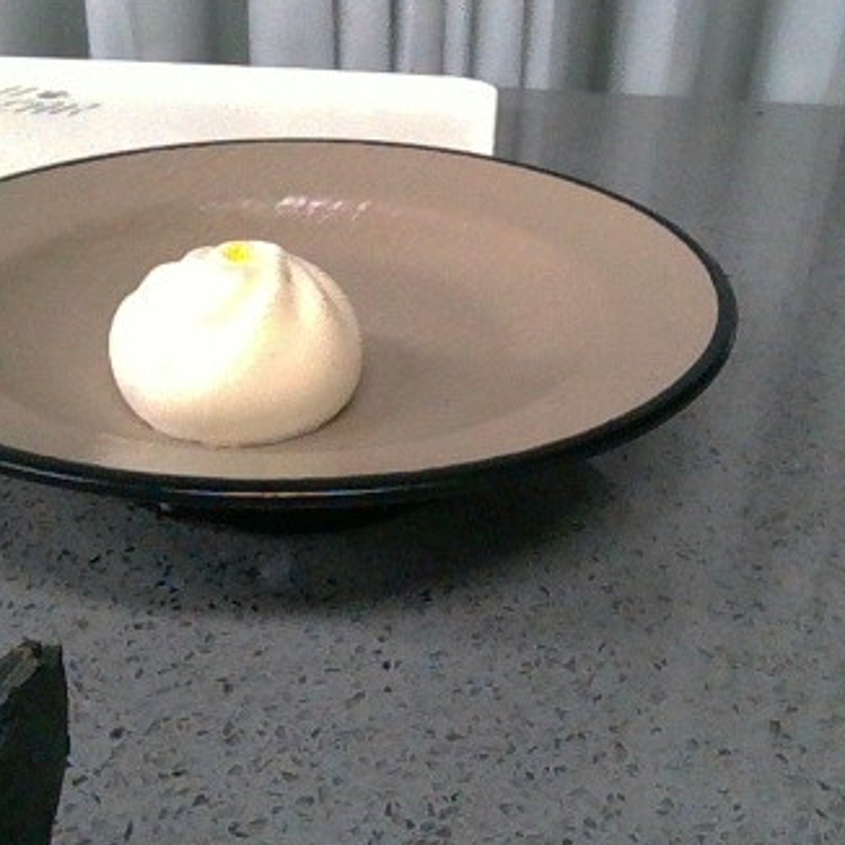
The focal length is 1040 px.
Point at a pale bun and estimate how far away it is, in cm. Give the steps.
Location: (237, 343)
Endpoints: (110, 344), (361, 344)
Size in pixels = 361 - 110 = 251 px
True size ~ 5.7 cm
Depth = focal length * true size / size in pixels = 1040 * 5.7 / 251 = 23.6 cm
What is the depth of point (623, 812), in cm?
17.6
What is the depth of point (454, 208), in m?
0.328
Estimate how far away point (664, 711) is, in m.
0.196
